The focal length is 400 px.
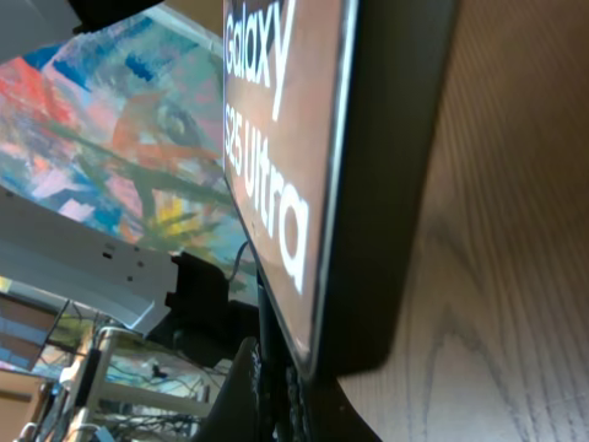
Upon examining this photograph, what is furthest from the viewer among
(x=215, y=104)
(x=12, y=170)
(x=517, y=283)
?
(x=12, y=170)

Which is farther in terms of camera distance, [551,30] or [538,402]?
[551,30]

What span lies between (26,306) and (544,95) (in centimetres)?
184.9

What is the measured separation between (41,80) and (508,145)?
3.146 ft

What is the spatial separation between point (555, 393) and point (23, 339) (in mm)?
2249

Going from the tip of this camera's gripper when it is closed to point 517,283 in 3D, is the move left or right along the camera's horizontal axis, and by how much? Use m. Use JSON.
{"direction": "right", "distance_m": 0.154}

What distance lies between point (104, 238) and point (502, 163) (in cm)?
32.5

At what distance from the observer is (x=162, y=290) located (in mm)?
343

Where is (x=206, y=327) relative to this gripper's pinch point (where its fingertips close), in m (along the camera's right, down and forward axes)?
(-0.076, 0.066, 0.277)

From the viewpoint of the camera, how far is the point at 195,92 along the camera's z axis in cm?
88.0

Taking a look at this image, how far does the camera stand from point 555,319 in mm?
247

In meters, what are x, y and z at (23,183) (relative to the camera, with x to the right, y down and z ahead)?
(-0.827, -0.114, 1.152)

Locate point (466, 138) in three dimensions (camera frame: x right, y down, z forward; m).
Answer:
(0.149, -0.072, 0.357)

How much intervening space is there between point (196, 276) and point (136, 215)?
973mm

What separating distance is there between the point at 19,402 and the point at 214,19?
14.099 feet

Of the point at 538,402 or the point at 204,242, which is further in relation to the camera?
the point at 204,242

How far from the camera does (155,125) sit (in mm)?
960

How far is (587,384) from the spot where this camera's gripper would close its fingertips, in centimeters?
21.4

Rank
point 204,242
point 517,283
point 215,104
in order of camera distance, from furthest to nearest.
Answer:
1. point 204,242
2. point 215,104
3. point 517,283

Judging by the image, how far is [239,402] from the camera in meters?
0.068

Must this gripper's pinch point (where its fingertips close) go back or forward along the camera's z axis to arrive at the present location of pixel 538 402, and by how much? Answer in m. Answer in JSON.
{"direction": "forward", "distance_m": 0.144}

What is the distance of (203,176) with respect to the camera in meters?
1.098

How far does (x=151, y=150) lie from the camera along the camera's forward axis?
1.025 m

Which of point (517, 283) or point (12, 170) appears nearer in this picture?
point (517, 283)

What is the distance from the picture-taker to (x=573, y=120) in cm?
28.3

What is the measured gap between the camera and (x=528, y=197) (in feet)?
0.950

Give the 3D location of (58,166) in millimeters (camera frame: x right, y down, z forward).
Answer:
(-675, -156, 1086)
